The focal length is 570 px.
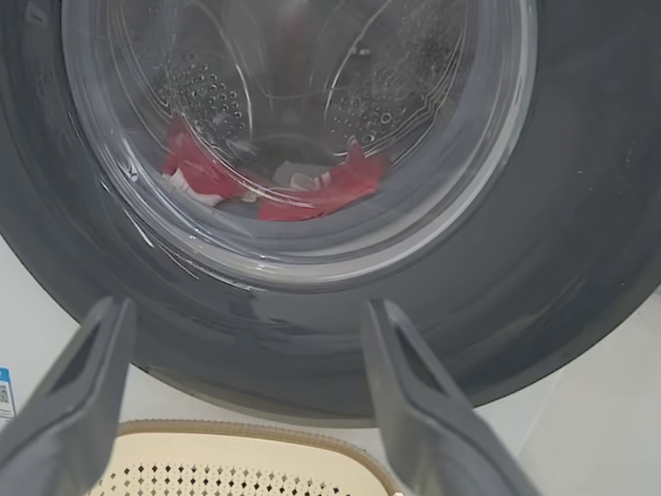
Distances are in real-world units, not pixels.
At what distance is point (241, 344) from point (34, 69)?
23.3 centimetres

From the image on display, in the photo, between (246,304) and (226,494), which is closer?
(246,304)

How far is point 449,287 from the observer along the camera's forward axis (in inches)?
16.53

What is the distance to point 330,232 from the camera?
0.454m

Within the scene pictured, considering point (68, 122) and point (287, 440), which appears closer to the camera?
point (68, 122)

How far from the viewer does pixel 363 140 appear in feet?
1.530

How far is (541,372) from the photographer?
0.364 m

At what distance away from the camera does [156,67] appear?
42.2 centimetres

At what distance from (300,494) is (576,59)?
0.404m

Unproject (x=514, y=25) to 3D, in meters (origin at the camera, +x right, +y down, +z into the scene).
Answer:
(0.119, -0.146, 0.391)

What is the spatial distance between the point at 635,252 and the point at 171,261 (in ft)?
0.962

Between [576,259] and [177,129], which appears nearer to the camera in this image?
[576,259]

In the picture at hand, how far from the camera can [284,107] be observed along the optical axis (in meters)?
0.453

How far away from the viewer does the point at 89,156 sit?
39.7cm

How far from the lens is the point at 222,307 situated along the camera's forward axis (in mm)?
403

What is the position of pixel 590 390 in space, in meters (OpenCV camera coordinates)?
(0.378, 0.209, 0.881)

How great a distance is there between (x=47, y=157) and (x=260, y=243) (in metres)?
0.166

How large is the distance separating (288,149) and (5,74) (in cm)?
21.6

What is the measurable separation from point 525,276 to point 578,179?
6.9 centimetres

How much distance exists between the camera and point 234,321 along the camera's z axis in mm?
401

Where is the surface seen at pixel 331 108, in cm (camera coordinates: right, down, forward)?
(0.0, -11.0, 45.5)
